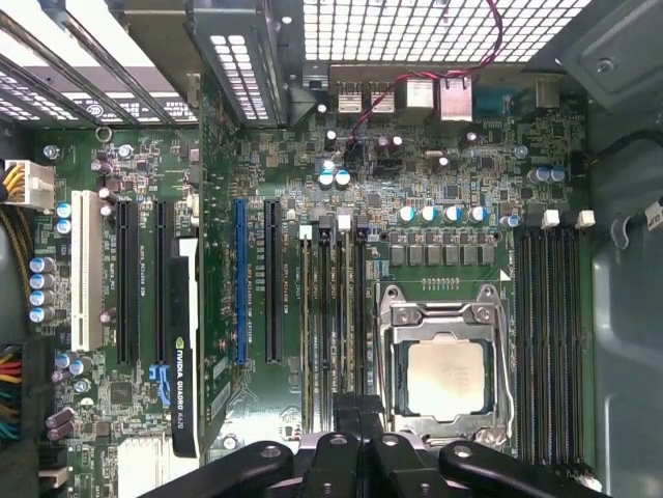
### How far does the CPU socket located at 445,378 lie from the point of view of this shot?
Depth: 22.8 cm.

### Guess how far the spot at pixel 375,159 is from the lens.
It's 23.6 cm away.

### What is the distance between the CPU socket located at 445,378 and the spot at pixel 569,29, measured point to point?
roughly 17.8 cm

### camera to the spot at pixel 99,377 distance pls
22.9 cm.

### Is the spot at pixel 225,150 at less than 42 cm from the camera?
yes

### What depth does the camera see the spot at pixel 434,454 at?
It's roughly 11.0 cm from the lens.

